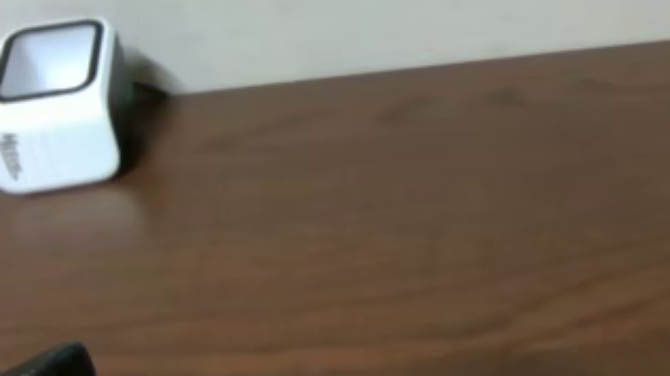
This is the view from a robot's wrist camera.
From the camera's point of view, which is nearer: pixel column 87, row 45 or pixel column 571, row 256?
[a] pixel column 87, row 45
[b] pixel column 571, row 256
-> [b]
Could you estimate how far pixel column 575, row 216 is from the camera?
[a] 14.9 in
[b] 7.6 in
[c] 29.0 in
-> [a]
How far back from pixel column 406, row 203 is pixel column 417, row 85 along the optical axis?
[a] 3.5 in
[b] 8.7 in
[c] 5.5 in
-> [c]
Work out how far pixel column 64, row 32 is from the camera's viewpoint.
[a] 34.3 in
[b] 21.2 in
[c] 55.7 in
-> [b]
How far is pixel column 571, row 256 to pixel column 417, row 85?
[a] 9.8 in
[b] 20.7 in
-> [a]
